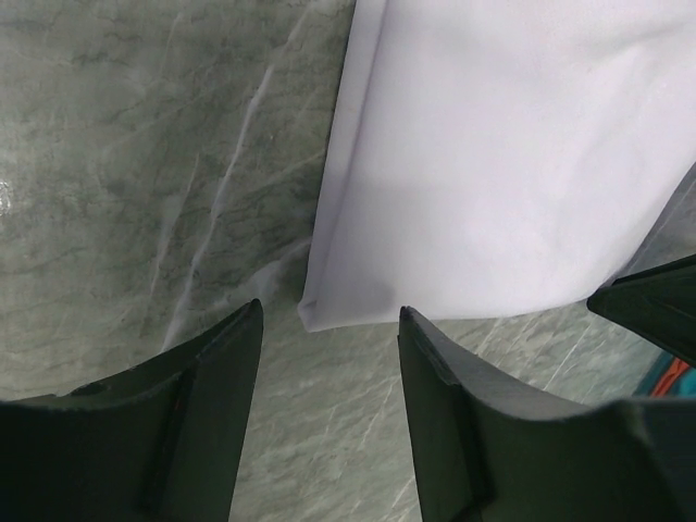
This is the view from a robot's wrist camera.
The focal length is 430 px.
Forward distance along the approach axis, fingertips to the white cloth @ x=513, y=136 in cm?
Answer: 6.7cm.
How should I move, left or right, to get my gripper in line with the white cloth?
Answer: Right.
